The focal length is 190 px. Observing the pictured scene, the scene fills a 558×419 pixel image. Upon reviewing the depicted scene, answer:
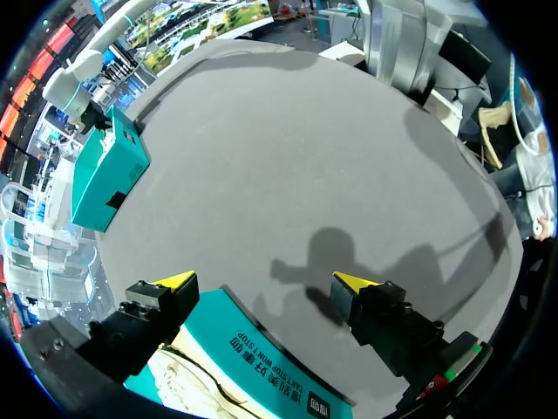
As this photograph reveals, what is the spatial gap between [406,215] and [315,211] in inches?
6.58

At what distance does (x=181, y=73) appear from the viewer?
0.58 m

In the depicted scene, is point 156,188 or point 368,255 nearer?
point 368,255

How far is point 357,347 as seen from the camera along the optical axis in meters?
0.22

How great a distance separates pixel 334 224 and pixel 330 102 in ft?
0.91

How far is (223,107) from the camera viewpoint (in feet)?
1.38

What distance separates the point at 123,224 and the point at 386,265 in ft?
2.07

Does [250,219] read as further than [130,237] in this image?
No

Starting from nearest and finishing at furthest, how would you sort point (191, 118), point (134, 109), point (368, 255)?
point (368, 255) → point (191, 118) → point (134, 109)

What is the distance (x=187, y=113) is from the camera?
0.45 m

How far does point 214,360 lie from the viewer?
138mm

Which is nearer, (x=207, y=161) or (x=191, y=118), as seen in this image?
(x=207, y=161)

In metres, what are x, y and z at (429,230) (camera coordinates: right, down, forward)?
(0.279, 0.039, 0.240)

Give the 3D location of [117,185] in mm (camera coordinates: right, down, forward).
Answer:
(-435, -66, 375)

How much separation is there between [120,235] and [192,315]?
40.5 cm

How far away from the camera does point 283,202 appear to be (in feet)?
1.03

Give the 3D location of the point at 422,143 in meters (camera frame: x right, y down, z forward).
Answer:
(0.321, -0.141, 0.282)

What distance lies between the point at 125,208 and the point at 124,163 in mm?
135

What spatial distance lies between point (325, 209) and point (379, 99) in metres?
0.32

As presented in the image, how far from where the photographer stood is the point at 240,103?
1.349 ft

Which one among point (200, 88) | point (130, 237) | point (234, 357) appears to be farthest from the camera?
point (200, 88)

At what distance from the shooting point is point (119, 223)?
1.327ft

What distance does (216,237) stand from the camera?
0.32 m
